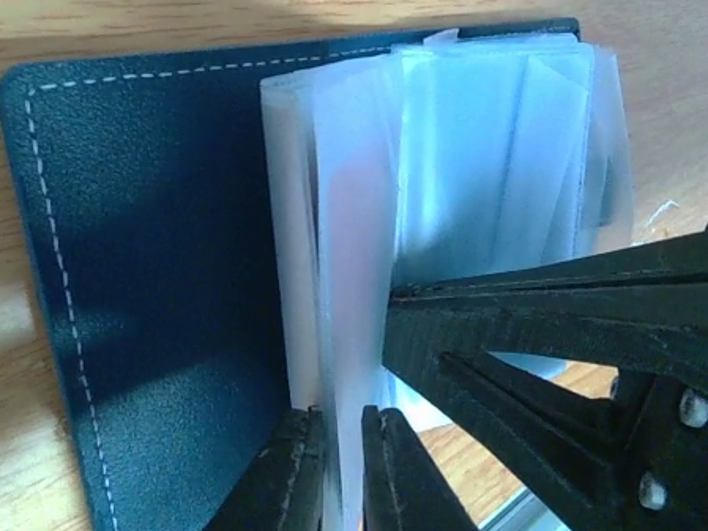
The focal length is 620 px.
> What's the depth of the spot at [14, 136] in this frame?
0.09 m
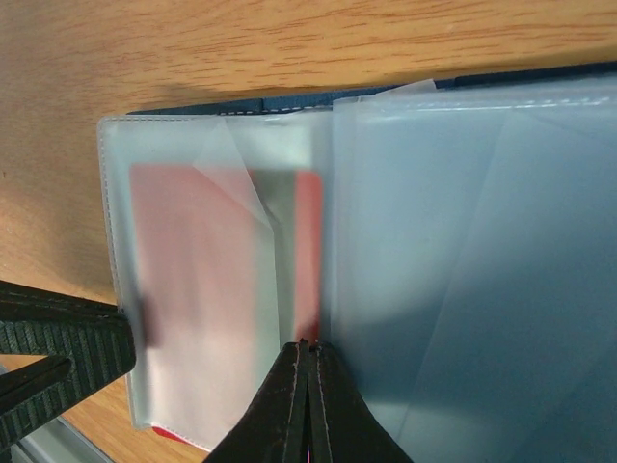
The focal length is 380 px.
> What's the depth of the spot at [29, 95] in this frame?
0.17 m
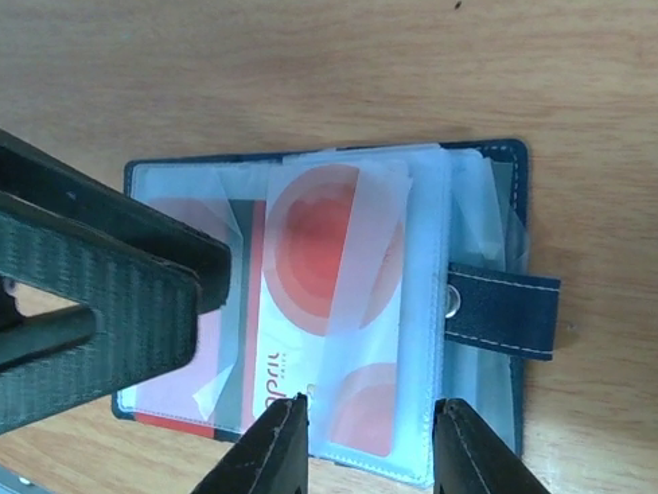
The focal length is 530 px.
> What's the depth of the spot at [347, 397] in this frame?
0.16 m
